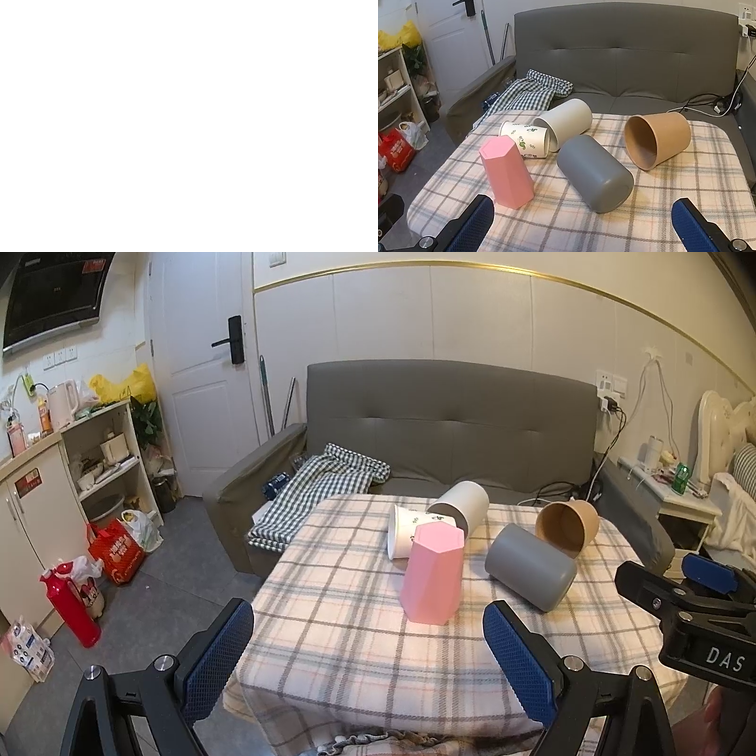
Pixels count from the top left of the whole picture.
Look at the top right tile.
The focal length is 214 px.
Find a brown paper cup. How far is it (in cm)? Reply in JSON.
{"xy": [657, 138], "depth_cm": 28.9}
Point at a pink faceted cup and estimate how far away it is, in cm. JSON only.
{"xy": [507, 176], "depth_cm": 26.4}
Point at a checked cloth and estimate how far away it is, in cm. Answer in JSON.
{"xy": [528, 96], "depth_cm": 92.4}
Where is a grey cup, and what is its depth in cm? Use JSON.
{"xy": [594, 173], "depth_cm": 26.2}
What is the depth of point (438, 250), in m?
0.057
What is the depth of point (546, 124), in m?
0.367
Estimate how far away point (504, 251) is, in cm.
23.5
